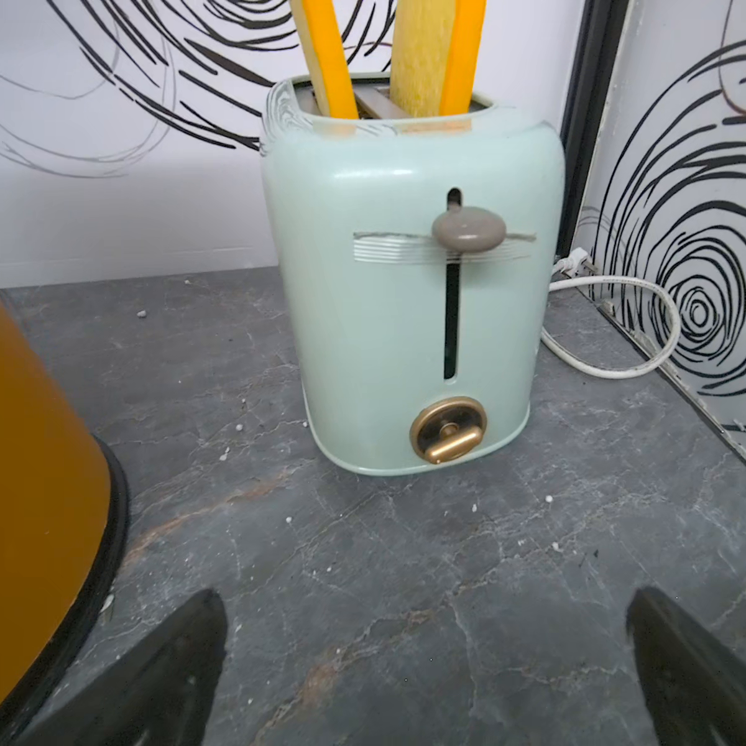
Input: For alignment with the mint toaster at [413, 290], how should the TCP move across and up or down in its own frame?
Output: 8 mm left, 41 mm up
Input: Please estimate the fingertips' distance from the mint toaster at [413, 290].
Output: 105 mm
